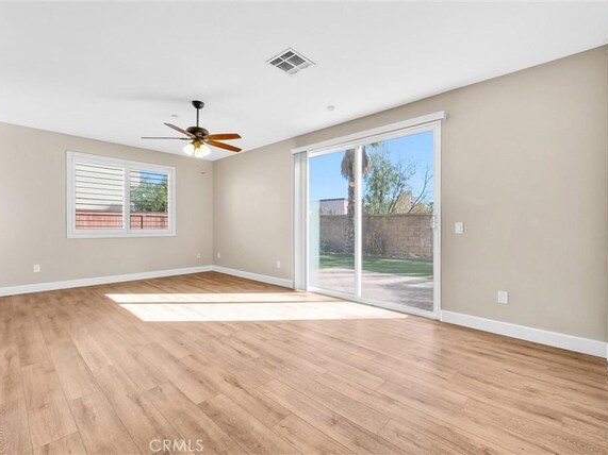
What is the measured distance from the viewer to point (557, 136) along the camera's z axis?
8.48 ft

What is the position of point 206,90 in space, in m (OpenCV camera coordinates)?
(-1.11, -1.56, 3.39)

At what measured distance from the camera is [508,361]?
2.33 meters

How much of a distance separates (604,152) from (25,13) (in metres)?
4.61

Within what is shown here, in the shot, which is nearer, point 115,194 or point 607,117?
point 607,117

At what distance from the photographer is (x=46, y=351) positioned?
264 cm

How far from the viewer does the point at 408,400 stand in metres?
1.85

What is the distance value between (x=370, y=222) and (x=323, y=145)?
58.3 inches

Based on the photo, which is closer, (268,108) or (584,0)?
(584,0)

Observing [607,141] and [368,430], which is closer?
[368,430]

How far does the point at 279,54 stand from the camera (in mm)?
2647

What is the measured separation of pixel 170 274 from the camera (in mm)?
6363

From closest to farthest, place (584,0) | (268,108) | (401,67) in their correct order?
(584,0)
(401,67)
(268,108)

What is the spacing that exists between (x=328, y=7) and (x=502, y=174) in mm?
2258

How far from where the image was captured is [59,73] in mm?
3033

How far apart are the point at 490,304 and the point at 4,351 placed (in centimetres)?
454

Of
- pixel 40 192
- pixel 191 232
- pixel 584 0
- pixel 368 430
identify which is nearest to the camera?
pixel 368 430

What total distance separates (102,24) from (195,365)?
273 centimetres

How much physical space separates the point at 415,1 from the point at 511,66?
143 centimetres

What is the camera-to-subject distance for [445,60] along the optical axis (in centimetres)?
265

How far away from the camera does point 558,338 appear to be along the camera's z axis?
2.57 meters

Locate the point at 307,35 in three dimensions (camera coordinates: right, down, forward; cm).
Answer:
(3, -155, 237)

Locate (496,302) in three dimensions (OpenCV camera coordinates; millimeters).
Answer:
(1980, 771, 2944)
